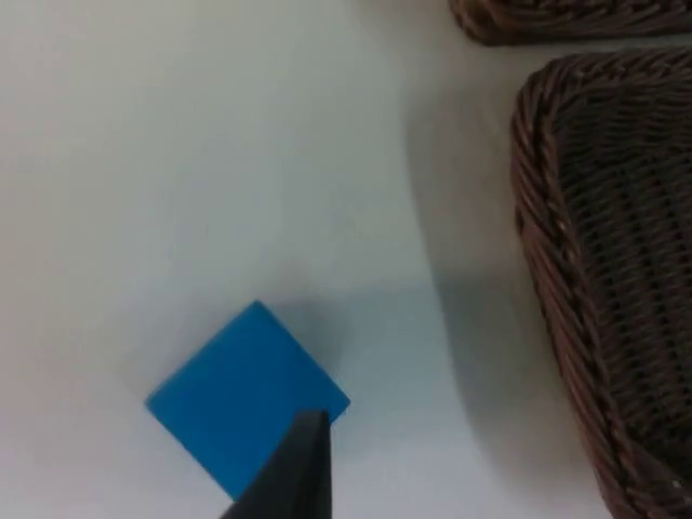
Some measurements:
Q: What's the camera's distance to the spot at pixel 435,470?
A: Close to 28 cm.
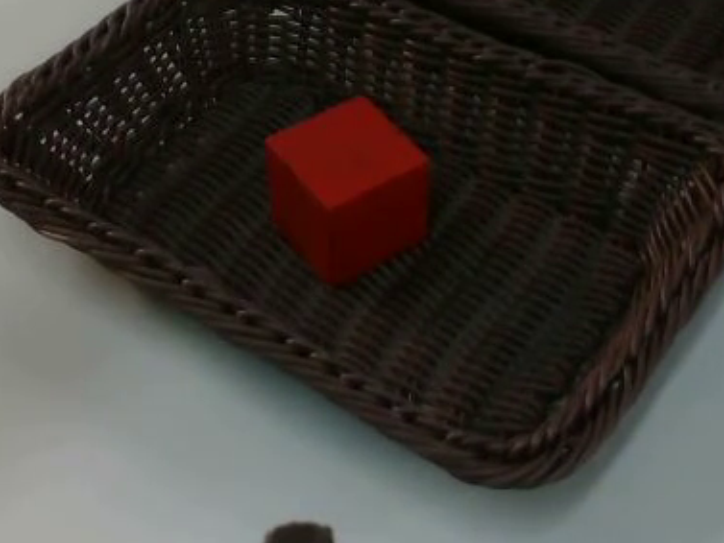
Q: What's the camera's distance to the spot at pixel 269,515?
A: Close to 43 cm.
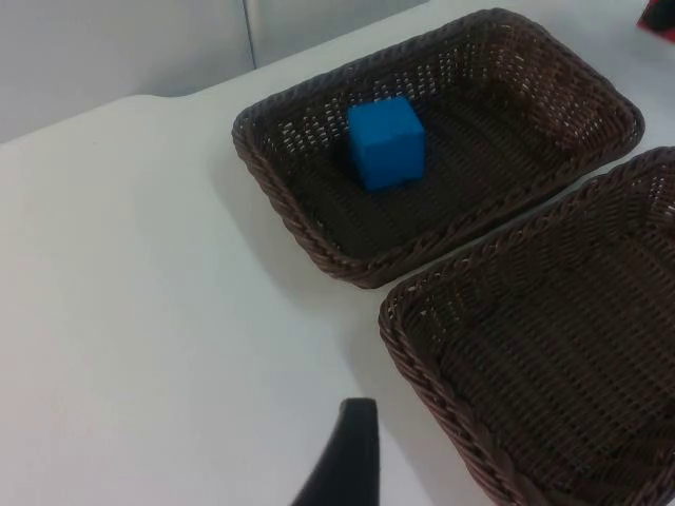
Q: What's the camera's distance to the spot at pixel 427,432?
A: Close to 44 cm.
